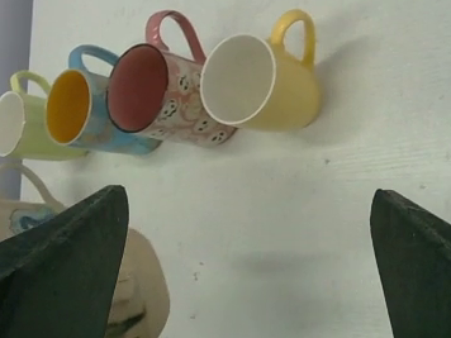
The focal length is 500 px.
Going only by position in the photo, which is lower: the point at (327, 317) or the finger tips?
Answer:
the point at (327, 317)
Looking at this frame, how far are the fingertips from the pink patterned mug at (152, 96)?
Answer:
roughly 34.9cm
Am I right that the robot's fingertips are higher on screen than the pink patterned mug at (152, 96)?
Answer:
no
